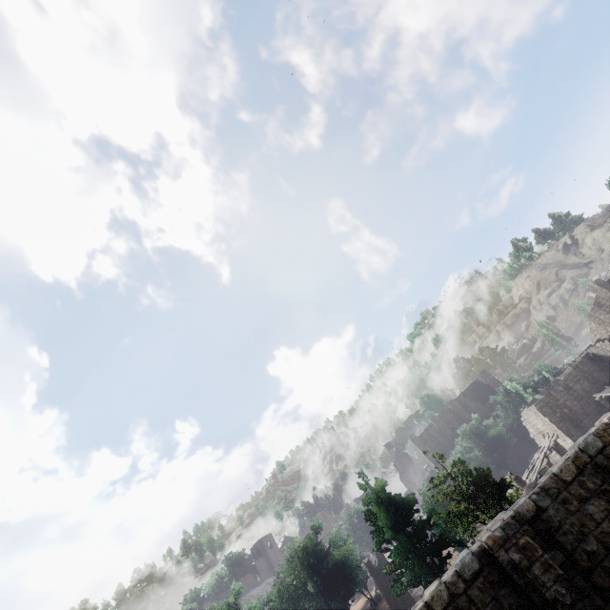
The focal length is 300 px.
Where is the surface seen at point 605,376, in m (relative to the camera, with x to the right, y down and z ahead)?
(32.84, 7.86, 33.31)

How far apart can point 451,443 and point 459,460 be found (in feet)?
138

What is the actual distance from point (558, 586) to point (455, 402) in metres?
52.5

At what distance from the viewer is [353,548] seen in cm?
3472

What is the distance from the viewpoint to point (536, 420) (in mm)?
33781

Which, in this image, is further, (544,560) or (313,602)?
(313,602)

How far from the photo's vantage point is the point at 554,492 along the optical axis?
889cm

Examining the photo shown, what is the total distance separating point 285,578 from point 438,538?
22.6 m

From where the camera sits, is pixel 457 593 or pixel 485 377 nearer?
pixel 457 593

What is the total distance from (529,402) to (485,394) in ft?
72.8

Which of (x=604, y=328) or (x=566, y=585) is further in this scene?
(x=604, y=328)

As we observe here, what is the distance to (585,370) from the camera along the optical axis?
34.1 m

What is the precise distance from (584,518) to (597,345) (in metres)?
35.2

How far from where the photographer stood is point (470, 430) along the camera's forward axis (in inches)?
1781

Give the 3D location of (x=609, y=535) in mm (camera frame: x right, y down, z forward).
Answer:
(8159, 6167, 8172)

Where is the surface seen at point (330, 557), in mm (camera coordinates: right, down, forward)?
(2860, 28542, 34531)

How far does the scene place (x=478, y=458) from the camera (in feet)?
139

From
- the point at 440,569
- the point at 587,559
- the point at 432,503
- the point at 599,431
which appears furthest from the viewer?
the point at 432,503

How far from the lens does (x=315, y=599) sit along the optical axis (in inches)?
1283

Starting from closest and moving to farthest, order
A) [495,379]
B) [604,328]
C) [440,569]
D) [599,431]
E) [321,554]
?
[599,431], [440,569], [321,554], [604,328], [495,379]

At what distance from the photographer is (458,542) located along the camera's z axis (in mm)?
20094

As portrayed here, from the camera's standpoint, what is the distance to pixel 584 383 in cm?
3334

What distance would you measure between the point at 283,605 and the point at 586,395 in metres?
39.5
